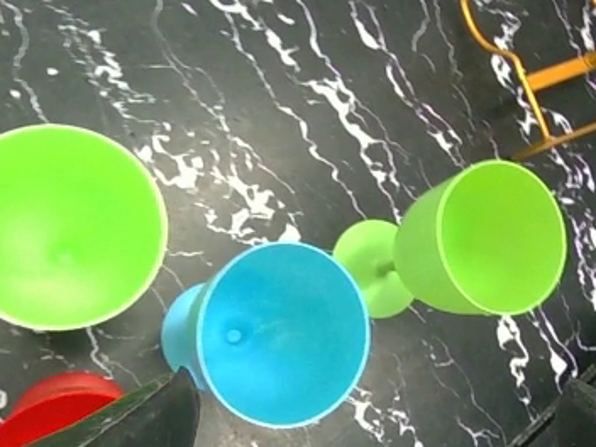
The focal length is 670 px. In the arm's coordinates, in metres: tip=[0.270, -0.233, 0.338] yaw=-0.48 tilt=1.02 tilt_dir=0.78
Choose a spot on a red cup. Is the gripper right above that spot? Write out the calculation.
Red cup: at (60, 400)
Where the gripper would land: (162, 363)
Offset right in the image ~ -0.062 m
Offset up in the image ~ -0.012 m
Image right, in the arm's axes = (cos(yaw), sin(yaw)) = (cos(-0.48), sin(-0.48)) = (0.887, -0.462)
Image up, in the arm's axes = (-sin(yaw), cos(yaw)) = (0.462, 0.887)
Move = offset right * image right + offset up * image up = -0.062 * (0.887, -0.462) + (-0.012) * (0.462, 0.887) = (-0.061, 0.018) m
Target = tip + move = (0.270, -0.233) + (-0.061, 0.018) = (0.209, -0.215) m
Distance to move = sqrt((-0.061)**2 + 0.018**2) = 0.064 m
Lined up (within 0.02 m)? 0.064 >= 0.02, so no
